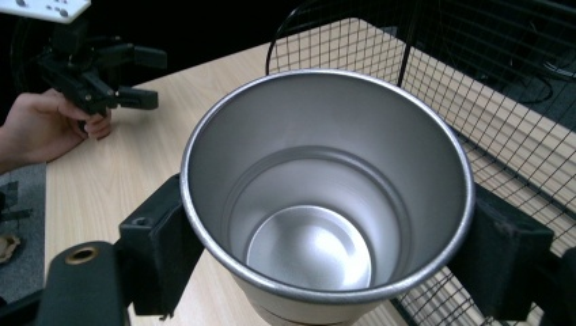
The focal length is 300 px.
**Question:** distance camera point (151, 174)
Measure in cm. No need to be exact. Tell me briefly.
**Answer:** 37 cm from the camera.

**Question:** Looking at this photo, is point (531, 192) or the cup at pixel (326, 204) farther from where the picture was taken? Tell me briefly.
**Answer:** Looks like point (531, 192).

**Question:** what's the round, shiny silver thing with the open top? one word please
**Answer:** cup

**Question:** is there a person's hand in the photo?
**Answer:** yes, on the left

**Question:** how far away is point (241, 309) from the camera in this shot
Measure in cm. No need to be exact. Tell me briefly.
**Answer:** Depth: 26 cm.

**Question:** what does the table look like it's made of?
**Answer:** light wood

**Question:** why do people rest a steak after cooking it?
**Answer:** so it keeps its juices

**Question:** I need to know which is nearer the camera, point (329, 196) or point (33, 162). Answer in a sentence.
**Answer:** Point (329, 196) is nearer the lens.

